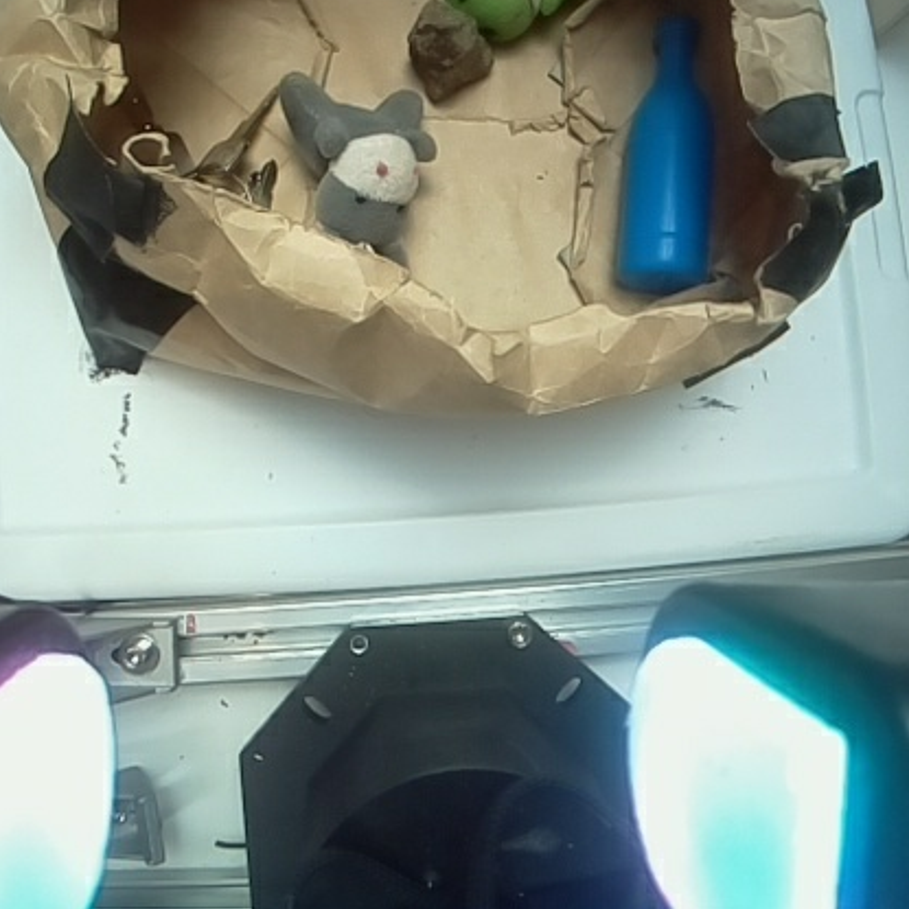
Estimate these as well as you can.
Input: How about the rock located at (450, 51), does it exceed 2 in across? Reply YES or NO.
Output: NO
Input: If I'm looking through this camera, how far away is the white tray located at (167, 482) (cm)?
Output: Somewhere near 28.9 cm.
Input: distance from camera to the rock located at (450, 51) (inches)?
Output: Roughly 10.9 in.
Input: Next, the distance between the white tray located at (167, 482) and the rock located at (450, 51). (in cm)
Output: Approximately 20.2 cm.
